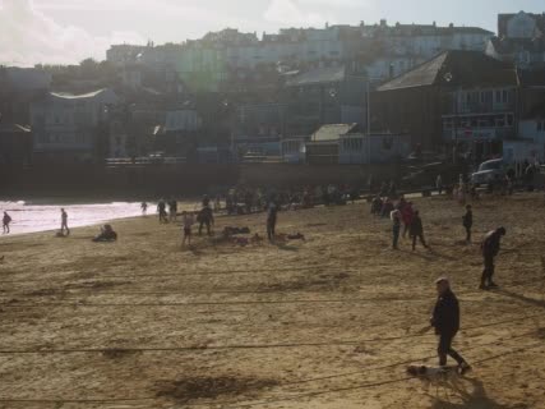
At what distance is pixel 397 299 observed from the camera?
625 inches

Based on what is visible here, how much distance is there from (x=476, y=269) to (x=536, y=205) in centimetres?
1418

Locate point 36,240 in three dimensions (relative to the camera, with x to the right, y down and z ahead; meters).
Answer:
(-10.37, 1.60, 34.11)

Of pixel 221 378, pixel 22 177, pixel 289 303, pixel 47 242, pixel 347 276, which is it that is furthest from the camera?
pixel 22 177

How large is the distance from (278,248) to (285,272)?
506cm

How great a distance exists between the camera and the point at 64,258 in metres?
26.4

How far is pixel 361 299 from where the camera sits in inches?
634

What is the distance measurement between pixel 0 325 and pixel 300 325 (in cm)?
613

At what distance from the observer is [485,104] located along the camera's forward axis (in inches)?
2291

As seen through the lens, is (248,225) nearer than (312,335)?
No

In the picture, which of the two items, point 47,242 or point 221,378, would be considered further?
point 47,242

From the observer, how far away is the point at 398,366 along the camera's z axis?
11.1m

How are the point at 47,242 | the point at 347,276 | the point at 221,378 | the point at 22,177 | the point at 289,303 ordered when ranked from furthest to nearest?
1. the point at 22,177
2. the point at 47,242
3. the point at 347,276
4. the point at 289,303
5. the point at 221,378

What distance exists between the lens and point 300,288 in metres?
17.9

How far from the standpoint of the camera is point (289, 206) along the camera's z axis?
4512 centimetres

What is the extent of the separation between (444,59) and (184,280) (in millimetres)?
49037

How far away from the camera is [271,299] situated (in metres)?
16.7

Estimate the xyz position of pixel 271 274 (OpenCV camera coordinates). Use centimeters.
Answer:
(-3, 181, 2013)

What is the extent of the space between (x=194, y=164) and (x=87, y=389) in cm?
6159

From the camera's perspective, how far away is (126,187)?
73.7 m

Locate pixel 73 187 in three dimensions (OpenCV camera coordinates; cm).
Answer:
(-1957, -169, 7627)

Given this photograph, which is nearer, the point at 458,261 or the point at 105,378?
the point at 105,378

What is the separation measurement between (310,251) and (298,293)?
22.7 ft
